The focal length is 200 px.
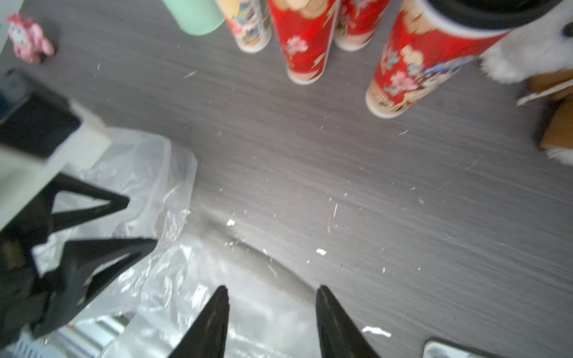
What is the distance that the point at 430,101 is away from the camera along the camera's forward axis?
0.277 meters

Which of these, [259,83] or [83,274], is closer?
[83,274]

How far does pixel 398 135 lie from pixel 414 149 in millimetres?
26

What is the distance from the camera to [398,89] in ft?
0.690

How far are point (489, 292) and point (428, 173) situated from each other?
14.6cm

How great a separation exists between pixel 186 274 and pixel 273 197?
0.170 m

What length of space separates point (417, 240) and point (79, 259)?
0.343m

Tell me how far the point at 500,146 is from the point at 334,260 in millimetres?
252

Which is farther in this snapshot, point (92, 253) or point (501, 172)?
point (501, 172)

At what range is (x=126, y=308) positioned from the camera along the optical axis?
0.311m

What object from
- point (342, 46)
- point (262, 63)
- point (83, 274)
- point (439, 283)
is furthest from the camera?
point (262, 63)

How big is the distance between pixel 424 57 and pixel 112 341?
0.513 m

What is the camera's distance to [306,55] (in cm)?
23.1

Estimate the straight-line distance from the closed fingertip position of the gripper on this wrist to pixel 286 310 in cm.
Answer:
21.3

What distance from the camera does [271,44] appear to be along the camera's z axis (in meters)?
0.324

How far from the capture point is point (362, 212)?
274mm

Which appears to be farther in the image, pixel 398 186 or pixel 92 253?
pixel 398 186

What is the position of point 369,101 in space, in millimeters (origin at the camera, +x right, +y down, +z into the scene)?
(130, -101, 276)

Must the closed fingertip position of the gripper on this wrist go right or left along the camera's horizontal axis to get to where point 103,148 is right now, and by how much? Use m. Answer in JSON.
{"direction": "left", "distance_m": 0.115}

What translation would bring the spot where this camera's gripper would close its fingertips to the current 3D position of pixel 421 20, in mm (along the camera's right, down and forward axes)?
(101, -154, 44)

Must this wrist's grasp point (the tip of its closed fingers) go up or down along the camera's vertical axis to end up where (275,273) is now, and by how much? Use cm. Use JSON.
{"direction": "down", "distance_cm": 7.0}

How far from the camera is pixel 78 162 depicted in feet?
0.411

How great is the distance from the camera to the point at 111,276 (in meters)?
0.174

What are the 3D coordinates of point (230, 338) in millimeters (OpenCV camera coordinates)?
(-63, 207, 281)

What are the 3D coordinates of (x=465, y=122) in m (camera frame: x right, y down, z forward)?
(0.253, -0.072, 0.267)

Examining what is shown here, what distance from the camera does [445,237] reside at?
0.836 feet

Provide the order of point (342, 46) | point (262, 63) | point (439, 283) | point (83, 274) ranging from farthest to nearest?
point (262, 63)
point (342, 46)
point (439, 283)
point (83, 274)
